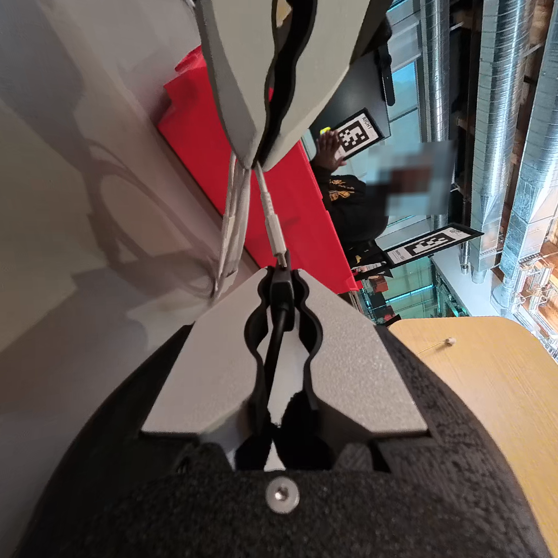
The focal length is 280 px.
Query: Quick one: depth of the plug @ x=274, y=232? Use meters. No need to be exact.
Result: 0.13 m
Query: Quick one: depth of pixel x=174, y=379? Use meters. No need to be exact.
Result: 0.07 m
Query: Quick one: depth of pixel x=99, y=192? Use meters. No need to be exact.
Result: 0.16 m
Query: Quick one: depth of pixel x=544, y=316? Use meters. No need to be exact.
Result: 4.11 m
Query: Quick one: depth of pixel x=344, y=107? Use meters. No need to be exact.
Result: 3.59 m
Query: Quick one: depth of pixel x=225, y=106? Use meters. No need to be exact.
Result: 0.12 m
